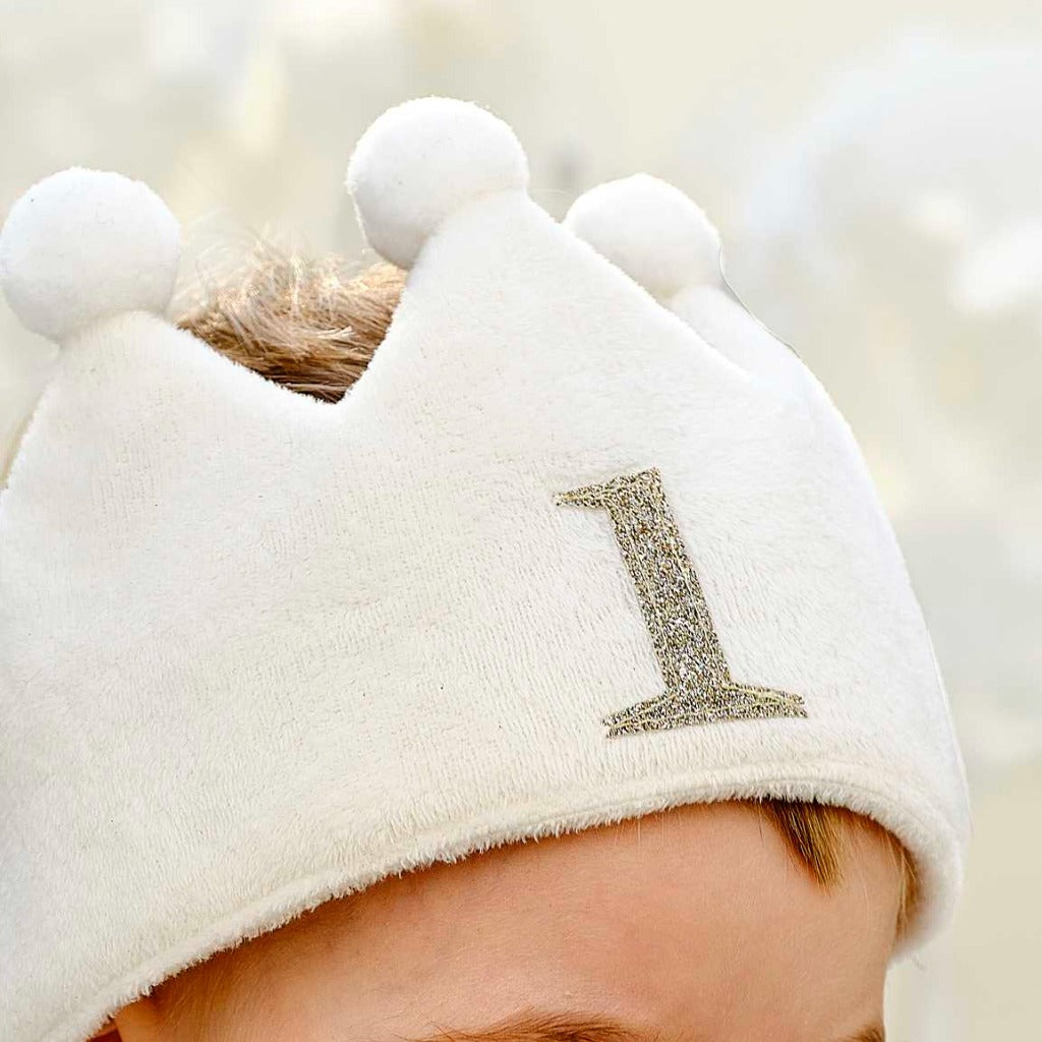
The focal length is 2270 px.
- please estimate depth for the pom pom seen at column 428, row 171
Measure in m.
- 0.382 m
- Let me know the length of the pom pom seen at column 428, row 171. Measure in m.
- 0.029 m
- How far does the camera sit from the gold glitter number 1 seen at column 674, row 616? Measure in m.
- 0.356 m
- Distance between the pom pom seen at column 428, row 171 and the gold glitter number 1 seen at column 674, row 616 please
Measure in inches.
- 3.5 in
